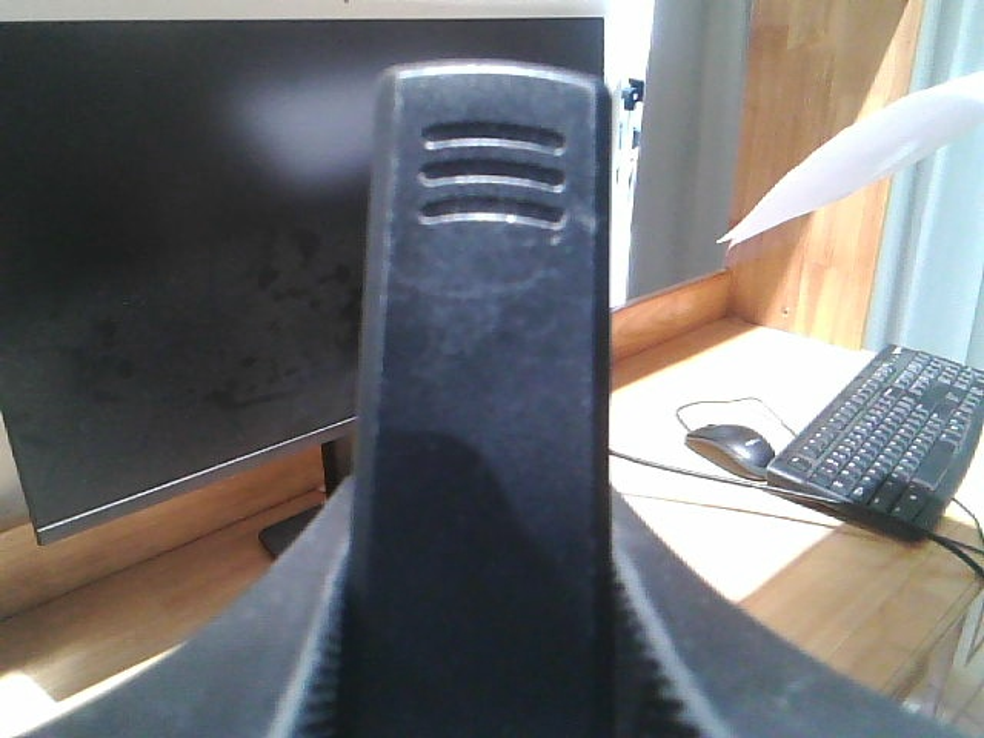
<question>Length of the black mouse seen at (740,449) (longest side)? No need to be exact.</question>
<answer>9 cm.</answer>
